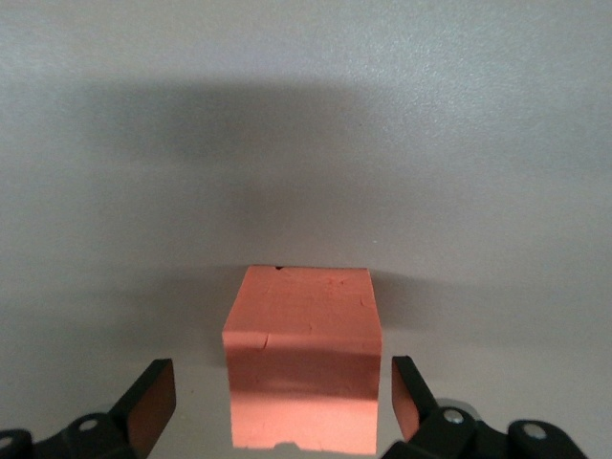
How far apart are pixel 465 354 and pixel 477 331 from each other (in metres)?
0.016

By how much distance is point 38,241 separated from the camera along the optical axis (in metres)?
0.208

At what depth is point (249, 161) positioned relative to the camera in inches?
7.29

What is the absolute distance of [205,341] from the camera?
22.3cm

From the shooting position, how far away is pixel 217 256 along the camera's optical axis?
0.204 m

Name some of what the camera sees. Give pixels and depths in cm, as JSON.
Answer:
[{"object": "orange block", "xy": [302, 363], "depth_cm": 14.9}]

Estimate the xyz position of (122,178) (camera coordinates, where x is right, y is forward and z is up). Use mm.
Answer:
(-97, 192, 28)

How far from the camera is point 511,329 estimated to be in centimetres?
20.7

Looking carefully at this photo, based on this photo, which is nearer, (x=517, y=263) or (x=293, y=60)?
(x=293, y=60)

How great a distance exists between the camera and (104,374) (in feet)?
0.774

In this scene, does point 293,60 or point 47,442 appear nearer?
point 47,442

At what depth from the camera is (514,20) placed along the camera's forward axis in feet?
0.518

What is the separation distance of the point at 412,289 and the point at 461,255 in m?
0.031

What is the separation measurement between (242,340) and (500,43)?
0.554ft

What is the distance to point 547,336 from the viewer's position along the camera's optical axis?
207 mm

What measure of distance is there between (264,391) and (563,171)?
0.567 feet

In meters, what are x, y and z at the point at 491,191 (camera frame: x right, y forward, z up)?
(0.091, 0.183, 0.019)
